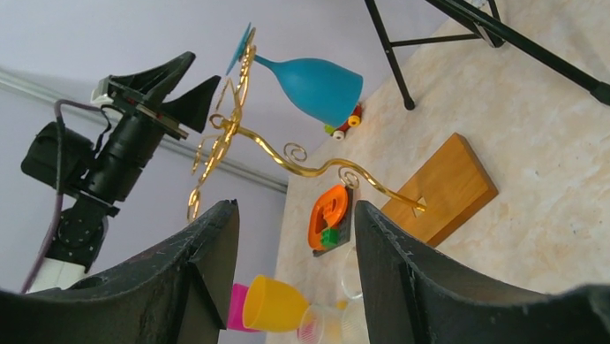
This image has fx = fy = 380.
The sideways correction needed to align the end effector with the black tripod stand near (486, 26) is 20.3 centimetres right.
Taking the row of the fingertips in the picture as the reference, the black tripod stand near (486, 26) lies above it.
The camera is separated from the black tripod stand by 41.2 centimetres.
